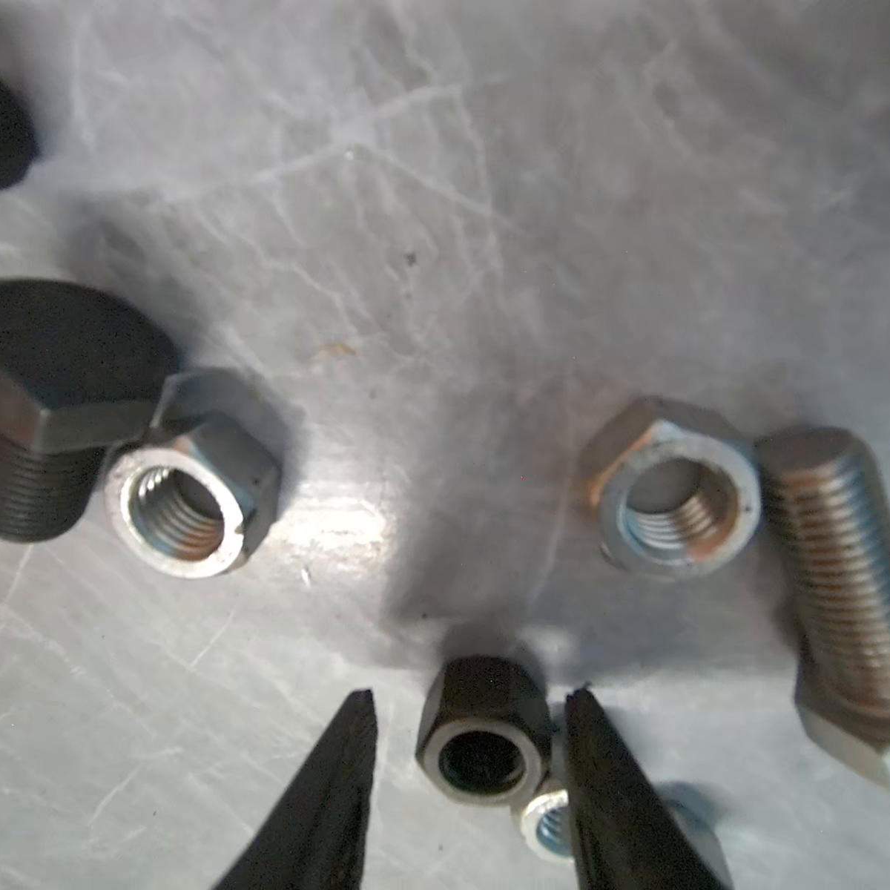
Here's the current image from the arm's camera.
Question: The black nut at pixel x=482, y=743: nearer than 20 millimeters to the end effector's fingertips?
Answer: yes

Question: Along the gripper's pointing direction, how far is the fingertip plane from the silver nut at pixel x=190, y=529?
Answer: The silver nut at pixel x=190, y=529 lies ahead of the gripper tips, along the gripper axis, by 10 millimeters.

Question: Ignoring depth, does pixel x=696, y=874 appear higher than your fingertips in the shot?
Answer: No.

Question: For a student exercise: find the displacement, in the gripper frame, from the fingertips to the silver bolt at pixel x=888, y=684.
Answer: The TCP reaches the silver bolt at pixel x=888, y=684 after a tool-frame translation of 63 millimeters to the right, 22 millimeters up and 10 millimeters back.

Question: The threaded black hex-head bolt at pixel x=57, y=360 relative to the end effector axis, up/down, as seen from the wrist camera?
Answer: The gripper-frame vertical offset from the gripper line to the threaded black hex-head bolt at pixel x=57, y=360 comes out to 67 millimeters up.

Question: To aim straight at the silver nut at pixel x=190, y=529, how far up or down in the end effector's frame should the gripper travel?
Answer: To bring the jaws onto the silver nut at pixel x=190, y=529 vertically in the wrist view, the gripper should travel 34 millimeters up.

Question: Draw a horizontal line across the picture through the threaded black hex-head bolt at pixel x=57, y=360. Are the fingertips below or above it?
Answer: In the picture, the fingertips are below the threaded black hex-head bolt at pixel x=57, y=360.

